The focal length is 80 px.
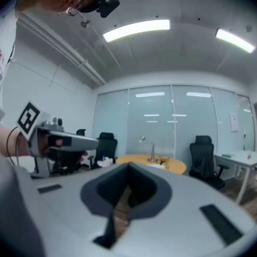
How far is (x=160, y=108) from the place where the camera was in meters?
1.591

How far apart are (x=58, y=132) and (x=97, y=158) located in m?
1.684

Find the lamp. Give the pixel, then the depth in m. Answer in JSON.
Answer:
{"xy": [152, 157], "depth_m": 1.062}

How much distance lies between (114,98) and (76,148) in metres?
2.123

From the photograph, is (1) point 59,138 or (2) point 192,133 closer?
(1) point 59,138

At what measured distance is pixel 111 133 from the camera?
1.813 meters

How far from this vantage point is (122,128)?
72.25 inches

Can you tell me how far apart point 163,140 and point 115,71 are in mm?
2563

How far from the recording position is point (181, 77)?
147.5 cm

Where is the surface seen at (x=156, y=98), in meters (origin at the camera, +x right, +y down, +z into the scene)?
(0.655, -0.700, 1.646)

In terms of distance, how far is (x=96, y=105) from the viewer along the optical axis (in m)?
2.229

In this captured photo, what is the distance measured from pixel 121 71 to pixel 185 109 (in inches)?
85.85

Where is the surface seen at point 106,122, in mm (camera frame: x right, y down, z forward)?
(-612, -172, 2017)

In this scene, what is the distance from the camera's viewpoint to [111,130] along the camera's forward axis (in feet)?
6.327

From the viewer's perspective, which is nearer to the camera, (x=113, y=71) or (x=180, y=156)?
(x=180, y=156)

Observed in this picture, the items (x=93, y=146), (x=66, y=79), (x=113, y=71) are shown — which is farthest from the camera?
(x=113, y=71)

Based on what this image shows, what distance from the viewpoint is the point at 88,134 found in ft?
6.858

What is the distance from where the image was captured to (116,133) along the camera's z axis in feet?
6.131
